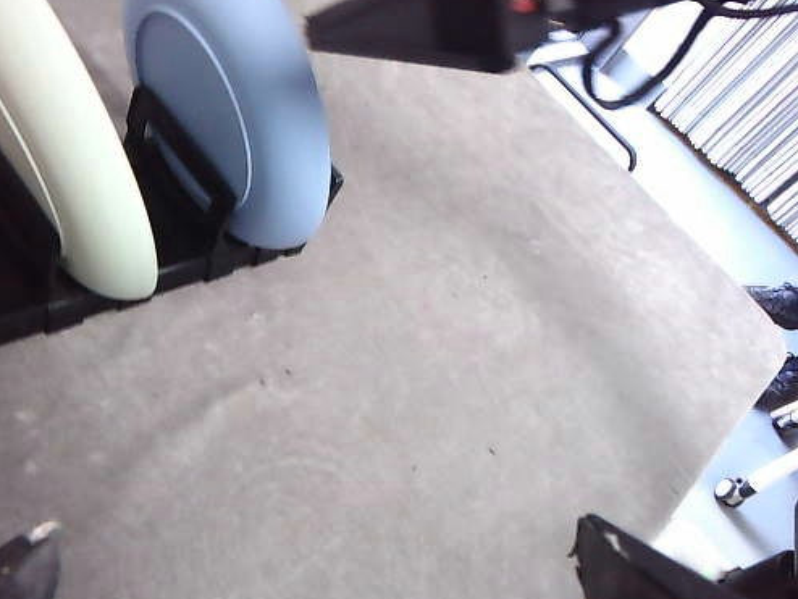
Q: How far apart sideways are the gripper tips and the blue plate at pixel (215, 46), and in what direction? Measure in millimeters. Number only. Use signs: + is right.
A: -55
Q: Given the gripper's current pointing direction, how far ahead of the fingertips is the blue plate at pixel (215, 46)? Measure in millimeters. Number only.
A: 312
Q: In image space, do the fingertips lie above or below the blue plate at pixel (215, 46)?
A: below
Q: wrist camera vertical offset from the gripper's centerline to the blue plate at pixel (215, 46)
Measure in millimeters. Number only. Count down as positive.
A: -93
